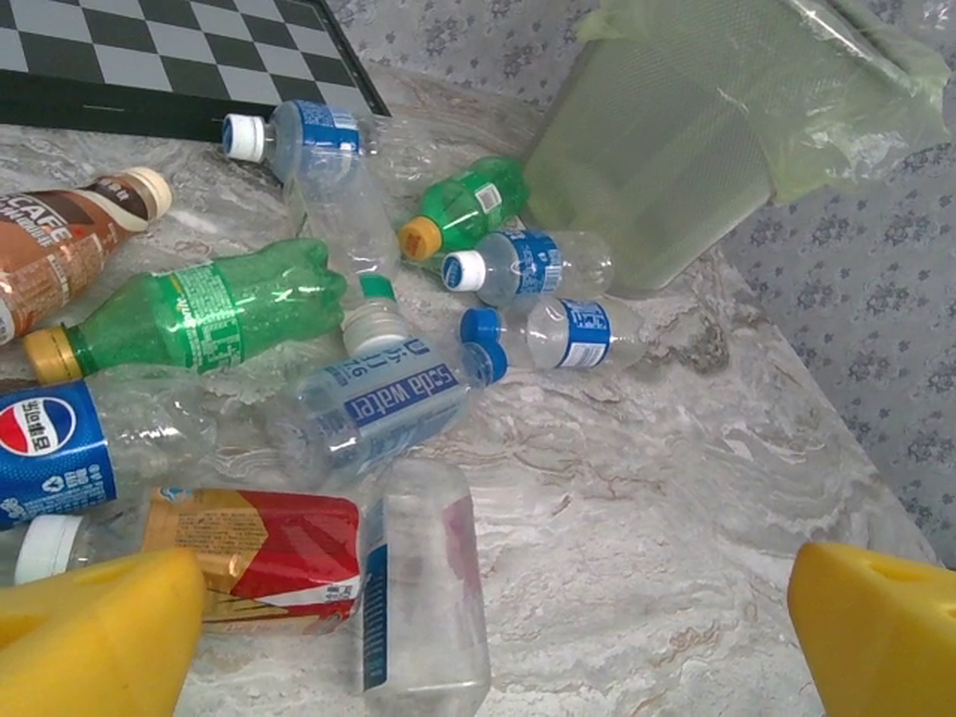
Up or down, going by the wrist camera, to point the end effector at the white-capped blue-labelled bottle located at x=306, y=142?

up

To grab the large green bottle located at x=209, y=306, do I steer left or right?

left

Give me the fingertip distance to the Pepsi bottle located at x=60, y=441. Measure in metres. Roughly is fine.

0.22

Which of these is nearer to the robot's fingertips: the small green bottle located at x=471, y=202 or the red-labelled bottle located at x=269, y=538?

red-labelled bottle

What is the fingertip distance to the brown bottle located at x=60, y=247, in metres? Roughly is fine.

0.30

